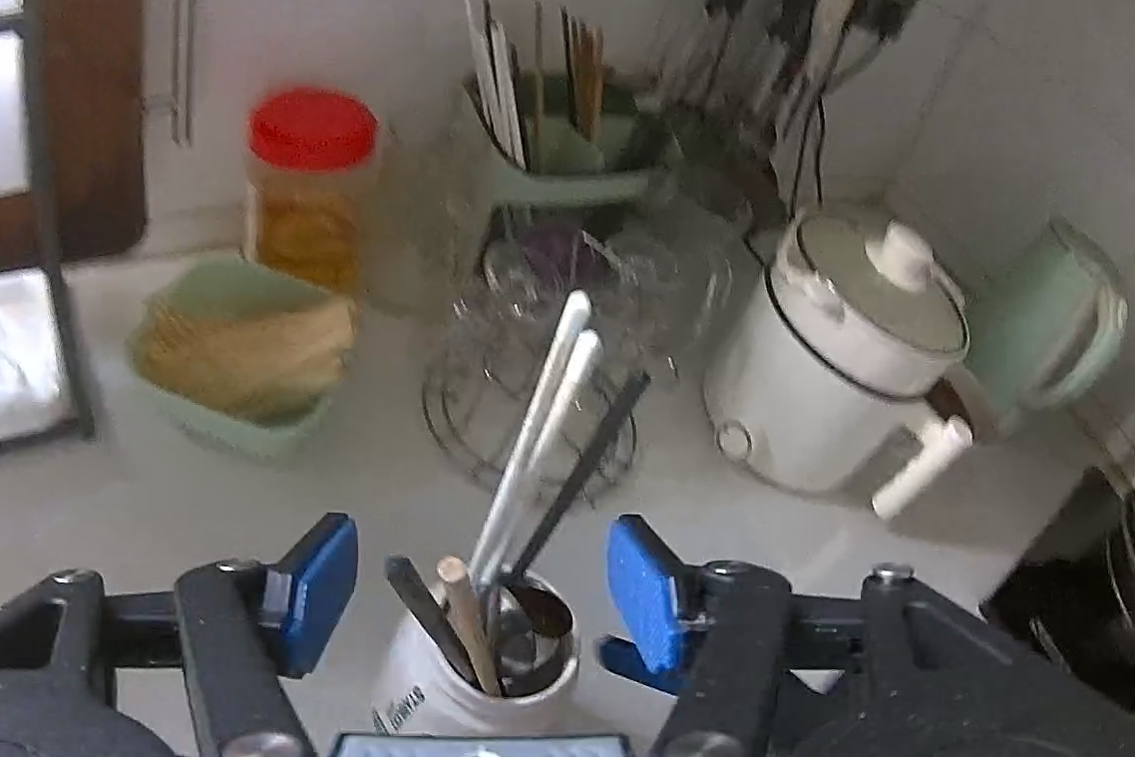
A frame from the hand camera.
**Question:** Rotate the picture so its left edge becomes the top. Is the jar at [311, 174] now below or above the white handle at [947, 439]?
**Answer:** above

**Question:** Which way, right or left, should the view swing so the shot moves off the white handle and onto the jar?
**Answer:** left

